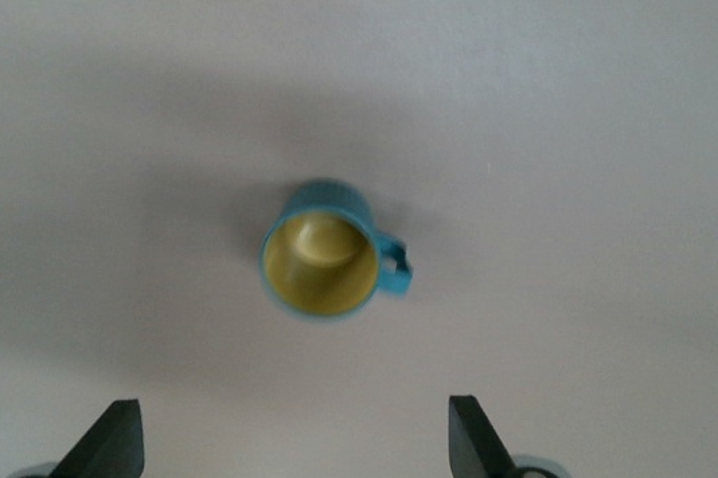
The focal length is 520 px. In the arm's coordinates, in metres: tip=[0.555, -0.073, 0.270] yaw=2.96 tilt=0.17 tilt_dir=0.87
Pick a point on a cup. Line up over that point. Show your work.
Cup: at (328, 258)
Going straight down, the gripper lands at: (341, 202)
Error right in the picture: about -0.012 m
Error up in the picture: about -0.048 m
Picture right, in the arm's axes = (cos(yaw), sin(yaw)) = (cos(2.96), sin(2.96)) = (-0.984, 0.181)
Picture up, in the arm's axes = (-sin(yaw), cos(yaw)) = (-0.181, -0.984)
Move = error right * picture right + error up * picture up = -0.012 * (-0.984, 0.181) + (-0.048) * (-0.181, -0.984) = (0.020, 0.045) m
Goal = tip + move = (0.555, -0.073) + (0.020, 0.045) = (0.575, -0.028) m
Distance to move = sqrt(0.020^2 + 0.045^2) = 0.049 m
Already lined up (within 0.02 m)? 0.049 >= 0.02, so no
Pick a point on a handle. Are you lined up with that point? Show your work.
Handle: at (397, 275)
Going straight down, the gripper lands at: (341, 202)
Error right in the picture: about 0.044 m
Error up in the picture: about -0.047 m
Picture right, in the arm's axes = (cos(yaw), sin(yaw)) = (cos(2.96), sin(2.96)) = (-0.984, 0.181)
Picture up, in the arm's axes = (-sin(yaw), cos(yaw)) = (-0.181, -0.984)
Move = error right * picture right + error up * picture up = 0.044 * (-0.984, 0.181) + (-0.047) * (-0.181, -0.984) = (-0.035, 0.054) m
Goal = tip + move = (0.555, -0.073) + (-0.035, 0.054) = (0.520, -0.019) m
Distance to move = sqrt((-0.035)^2 + 0.054^2) = 0.064 m
Lined up (within 0.02 m)? 0.064 >= 0.02, so no
